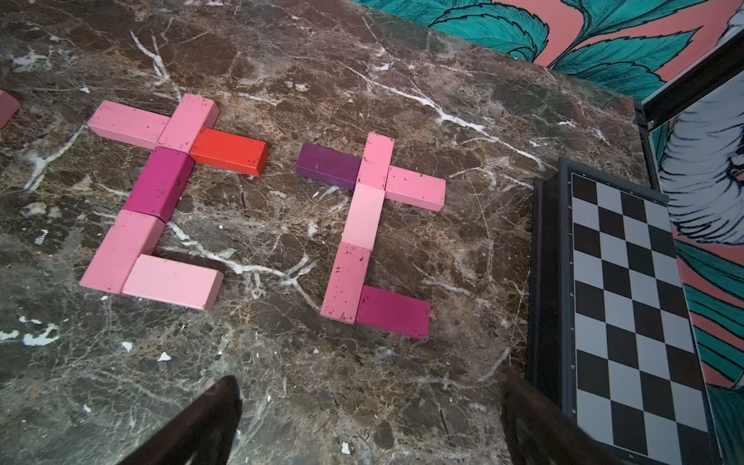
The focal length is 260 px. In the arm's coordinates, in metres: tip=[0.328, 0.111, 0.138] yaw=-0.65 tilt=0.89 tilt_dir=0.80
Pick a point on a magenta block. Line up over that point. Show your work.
Magenta block: pixel (391, 312)
Spot straight below the gripper: (347, 373)
Error right in the image ≈ 0.035 m
Error up in the image ≈ 0.044 m
Image right, in the arm's axes = (cos(yaw), sin(yaw)) = (cos(-0.65), sin(-0.65)) = (0.796, -0.605)
Image up, in the arm's axes = (-sin(yaw), cos(yaw)) = (0.605, 0.796)
Move = error right × image right + error up × image up = 0.035 × (0.796, -0.605) + 0.044 × (0.605, 0.796) = (0.054, 0.014) m
New position = tip + move = (0.328, 0.111) + (0.054, 0.014) = (0.382, 0.125) m
Distance to move = √(0.054² + 0.014²) = 0.056 m
Already lined up (within 0.02 m)? 0.056 ≥ 0.02, so no
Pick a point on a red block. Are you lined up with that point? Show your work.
Red block: pixel (238, 154)
Spot straight below the gripper: (347, 373)
Error right in the image ≈ -0.110 m
Error up in the image ≈ 0.173 m
Image right, in the arm's axes = (cos(yaw), sin(yaw)) = (cos(-0.65), sin(-0.65)) = (0.796, -0.605)
Image up, in the arm's axes = (-sin(yaw), cos(yaw)) = (0.605, 0.796)
Move = error right × image right + error up × image up = -0.110 × (0.796, -0.605) + 0.173 × (0.605, 0.796) = (0.017, 0.204) m
New position = tip + move = (0.328, 0.111) + (0.017, 0.204) = (0.345, 0.315) m
Distance to move = √(0.017² + 0.204²) = 0.205 m
Lined up (within 0.02 m)? 0.205 ≥ 0.02, so no
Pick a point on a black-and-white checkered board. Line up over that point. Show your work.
Black-and-white checkered board: pixel (641, 399)
Spot straight below the gripper: (347, 373)
Error right in the image ≈ 0.229 m
Error up in the image ≈ -0.016 m
Image right, in the arm's axes = (cos(yaw), sin(yaw)) = (cos(-0.65), sin(-0.65)) = (0.796, -0.605)
Image up, in the arm's axes = (-sin(yaw), cos(yaw)) = (0.605, 0.796)
Move = error right × image right + error up × image up = 0.229 × (0.796, -0.605) + (-0.016) × (0.605, 0.796) = (0.173, -0.151) m
New position = tip + move = (0.328, 0.111) + (0.173, -0.151) = (0.501, -0.040) m
Distance to move = √(0.173² + (-0.151)²) = 0.230 m
Already lined up (within 0.02 m)? 0.230 ≥ 0.02, so no
